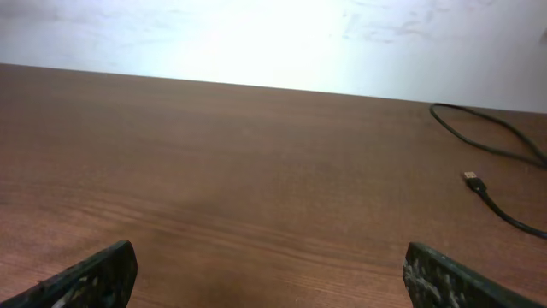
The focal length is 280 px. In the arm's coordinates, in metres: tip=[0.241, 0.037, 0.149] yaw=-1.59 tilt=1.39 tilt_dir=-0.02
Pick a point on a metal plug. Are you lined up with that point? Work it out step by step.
Metal plug: pixel (470, 179)
Spot straight below the gripper: below the picture
Error right in the picture ≈ 0.265 m
Error up in the picture ≈ 0.223 m
Picture right, in the arm's axes = (cos(yaw), sin(yaw)) = (cos(-1.59), sin(-1.59)) = (-0.019, -1.000)
Picture up, in the arm's axes = (-sin(yaw), cos(yaw)) = (1.000, -0.019)
Move = error right × picture right + error up × picture up = 0.265 × (-0.019, -1.000) + 0.223 × (1.000, -0.019) = (0.218, -0.269) m
Goal = tip + move = (0.241, 0.037) + (0.218, -0.269) = (0.459, -0.232) m
Length of the move = √(0.218² + (-0.269)²) = 0.346 m
Lined up (within 0.02 m)? 0.346 ≥ 0.02, so no
